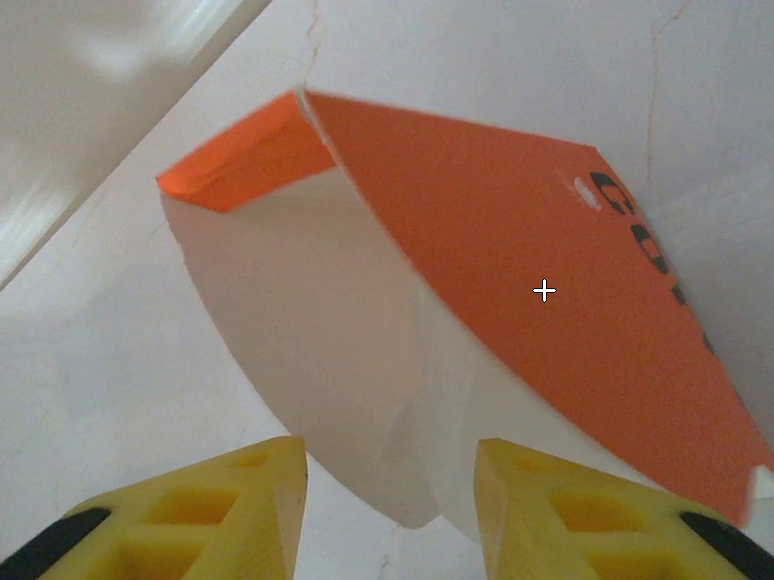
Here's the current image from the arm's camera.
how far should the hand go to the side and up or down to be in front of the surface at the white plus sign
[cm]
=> 2.8 centimetres right; 3.3 centimetres up
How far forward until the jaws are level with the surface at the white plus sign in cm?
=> About 0.9 centimetres
